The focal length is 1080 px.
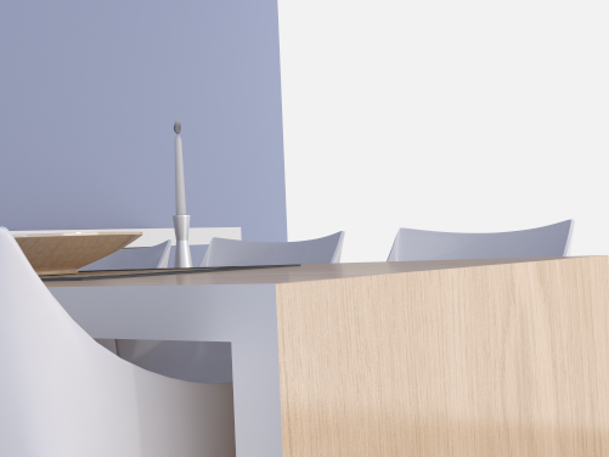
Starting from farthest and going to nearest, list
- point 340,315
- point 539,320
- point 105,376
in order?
point 539,320, point 340,315, point 105,376

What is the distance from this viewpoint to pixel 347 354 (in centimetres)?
131

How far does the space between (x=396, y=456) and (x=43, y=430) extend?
18.7 inches

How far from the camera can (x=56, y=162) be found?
3963 millimetres

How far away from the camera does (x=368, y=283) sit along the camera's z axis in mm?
1356

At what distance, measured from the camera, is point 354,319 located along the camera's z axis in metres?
1.33

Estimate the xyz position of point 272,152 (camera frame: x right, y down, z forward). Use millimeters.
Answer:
(-146, -351, 5002)

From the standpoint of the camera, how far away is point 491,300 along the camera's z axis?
63.9 inches

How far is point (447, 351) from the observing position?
1.51 metres

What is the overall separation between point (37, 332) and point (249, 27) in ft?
12.8

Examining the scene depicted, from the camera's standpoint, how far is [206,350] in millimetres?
2843

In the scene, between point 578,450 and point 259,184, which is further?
point 259,184

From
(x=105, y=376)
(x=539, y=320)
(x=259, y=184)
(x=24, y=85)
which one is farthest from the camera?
(x=259, y=184)

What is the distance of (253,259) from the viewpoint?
2.87 m

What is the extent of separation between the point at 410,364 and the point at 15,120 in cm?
272

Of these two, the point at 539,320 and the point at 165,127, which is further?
the point at 165,127

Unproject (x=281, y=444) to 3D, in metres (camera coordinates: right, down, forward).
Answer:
(-0.03, 0.24, 1.20)

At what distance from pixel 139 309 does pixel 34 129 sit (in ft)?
8.89

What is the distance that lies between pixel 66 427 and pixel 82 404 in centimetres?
3

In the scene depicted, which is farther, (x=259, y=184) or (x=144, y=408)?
(x=259, y=184)

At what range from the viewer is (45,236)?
202 cm

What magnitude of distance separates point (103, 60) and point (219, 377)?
1823 millimetres

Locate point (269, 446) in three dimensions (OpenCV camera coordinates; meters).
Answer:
(-0.04, 0.25, 1.21)
